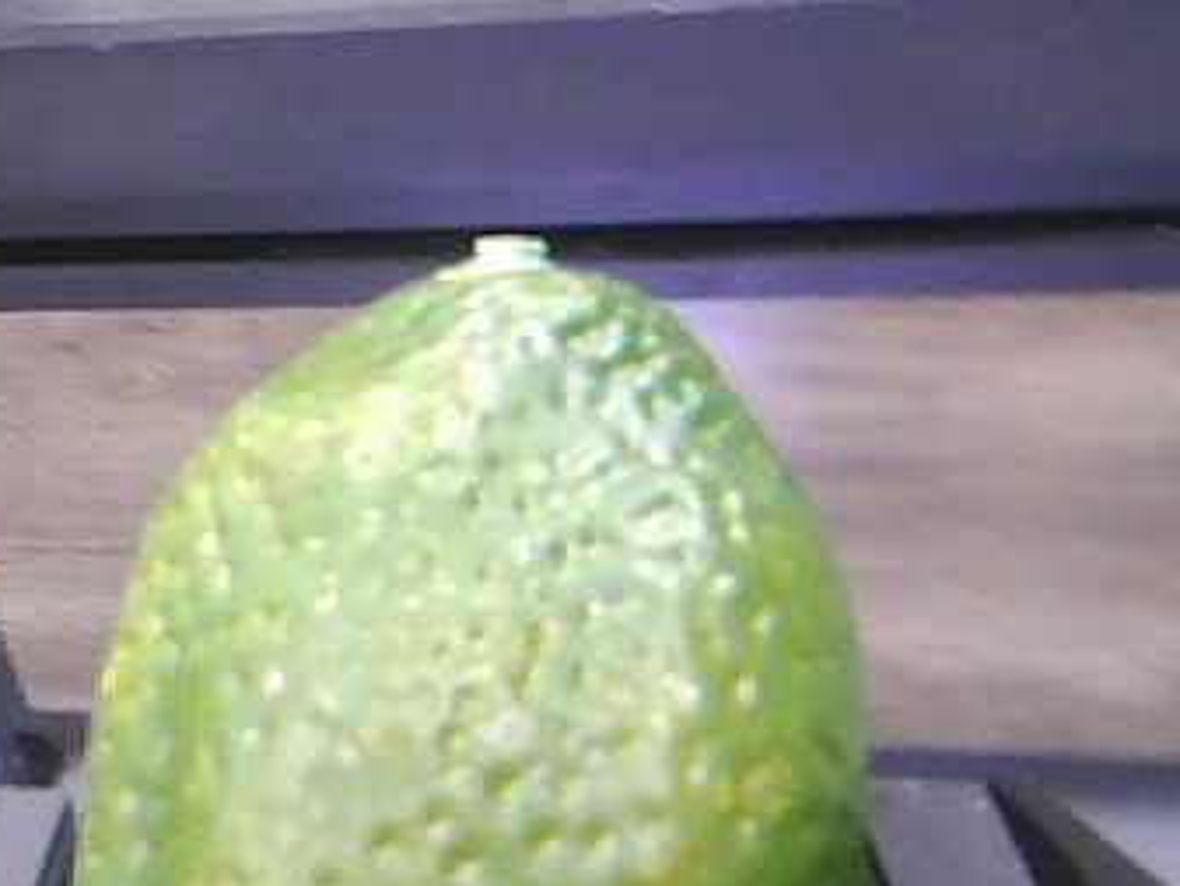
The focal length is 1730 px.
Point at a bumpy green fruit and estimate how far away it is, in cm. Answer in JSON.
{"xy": [474, 817], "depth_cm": 9.9}
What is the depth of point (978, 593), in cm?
114.8
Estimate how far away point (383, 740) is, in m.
0.100
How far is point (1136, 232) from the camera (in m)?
0.960
